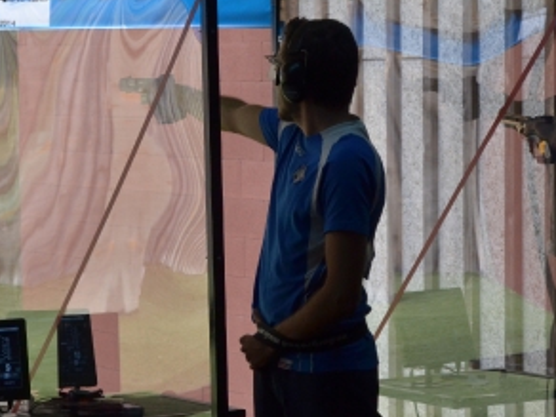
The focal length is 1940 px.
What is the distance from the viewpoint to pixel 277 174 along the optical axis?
14.4ft

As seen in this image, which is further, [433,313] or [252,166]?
[252,166]

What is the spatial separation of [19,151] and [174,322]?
695mm

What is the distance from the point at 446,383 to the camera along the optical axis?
201 inches

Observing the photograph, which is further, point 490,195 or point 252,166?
point 252,166

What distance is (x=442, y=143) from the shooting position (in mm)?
5077

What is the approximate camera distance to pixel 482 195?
197 inches

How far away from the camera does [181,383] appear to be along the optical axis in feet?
15.2

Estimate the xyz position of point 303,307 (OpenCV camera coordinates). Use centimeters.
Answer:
(5, 21, 413)

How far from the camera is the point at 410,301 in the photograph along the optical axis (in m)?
5.23

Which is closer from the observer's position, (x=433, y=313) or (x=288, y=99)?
(x=288, y=99)

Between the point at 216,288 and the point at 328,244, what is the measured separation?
440mm

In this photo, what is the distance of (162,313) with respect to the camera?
463cm

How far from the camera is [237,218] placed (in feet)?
25.0

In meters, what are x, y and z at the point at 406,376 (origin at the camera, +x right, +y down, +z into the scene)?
(0.35, 0.45, 5.24)

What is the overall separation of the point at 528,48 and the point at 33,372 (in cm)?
147

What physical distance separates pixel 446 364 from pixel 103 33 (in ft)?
4.21

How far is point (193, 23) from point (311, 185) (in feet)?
1.79

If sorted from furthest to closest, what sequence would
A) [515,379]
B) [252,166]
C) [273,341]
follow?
[252,166]
[515,379]
[273,341]

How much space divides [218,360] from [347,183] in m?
0.60

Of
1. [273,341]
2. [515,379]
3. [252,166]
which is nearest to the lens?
[273,341]

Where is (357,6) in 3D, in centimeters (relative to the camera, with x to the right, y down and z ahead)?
(22, -56, 536)

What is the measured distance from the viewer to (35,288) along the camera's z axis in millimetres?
4924
